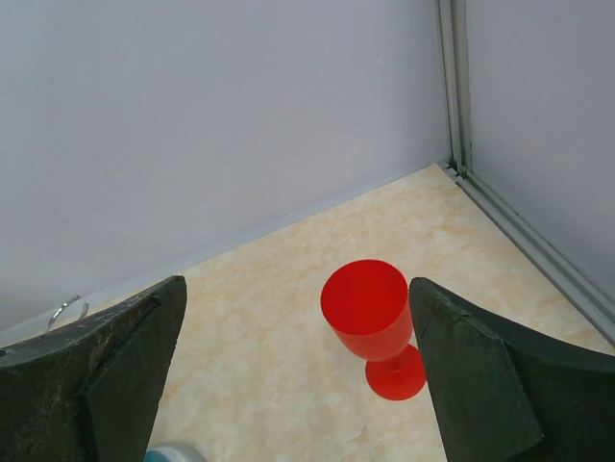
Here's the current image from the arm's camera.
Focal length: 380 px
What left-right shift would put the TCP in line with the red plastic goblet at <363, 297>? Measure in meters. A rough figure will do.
0.06 meters to the right.
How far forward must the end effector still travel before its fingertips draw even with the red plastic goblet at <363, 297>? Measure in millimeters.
About 119 millimeters.
